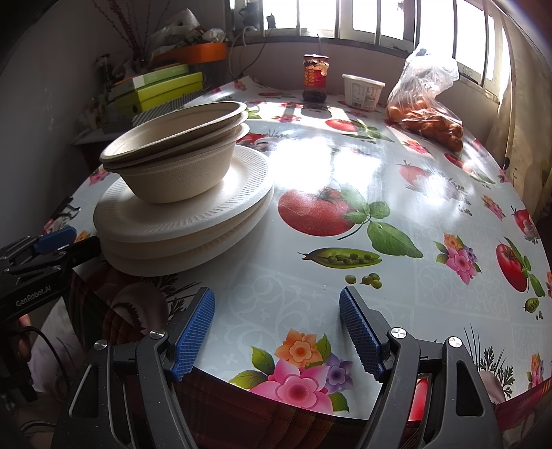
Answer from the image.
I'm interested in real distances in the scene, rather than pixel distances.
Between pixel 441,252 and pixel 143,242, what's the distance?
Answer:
around 0.226 m
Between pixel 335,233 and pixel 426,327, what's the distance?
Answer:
around 0.098 m
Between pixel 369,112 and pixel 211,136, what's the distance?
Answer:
around 0.502 m
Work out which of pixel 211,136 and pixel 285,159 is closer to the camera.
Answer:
pixel 211,136
